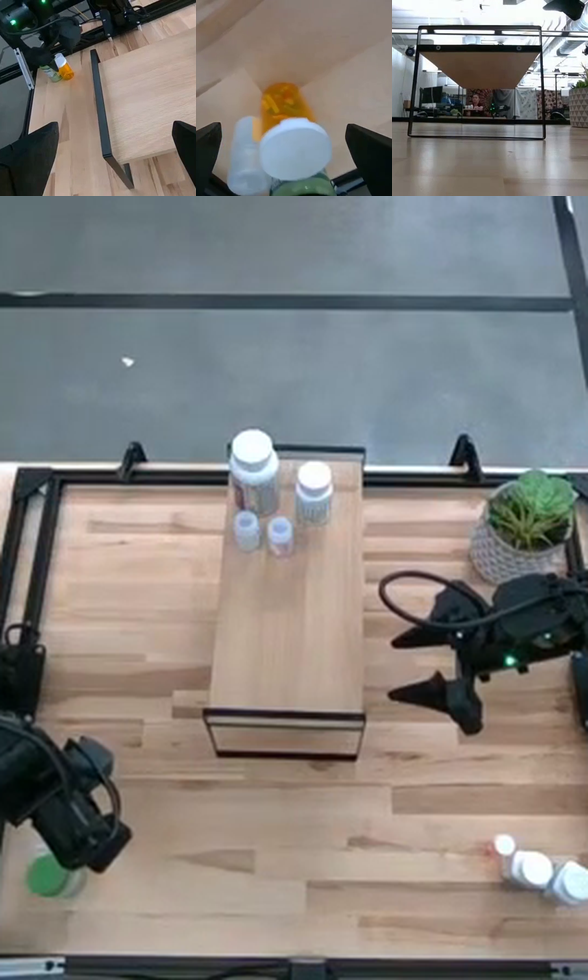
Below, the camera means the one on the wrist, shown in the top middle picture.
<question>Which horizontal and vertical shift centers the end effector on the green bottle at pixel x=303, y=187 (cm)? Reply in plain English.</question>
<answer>Needs 1.5 cm to the right and 5.4 cm down to point at the green bottle at pixel x=303, y=187.</answer>
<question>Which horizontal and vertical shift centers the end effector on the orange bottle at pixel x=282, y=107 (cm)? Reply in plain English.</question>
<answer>Needs 0.2 cm to the left and 0.2 cm up to point at the orange bottle at pixel x=282, y=107.</answer>
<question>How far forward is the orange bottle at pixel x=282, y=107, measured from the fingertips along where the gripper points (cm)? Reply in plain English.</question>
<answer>3.3 cm forward.</answer>
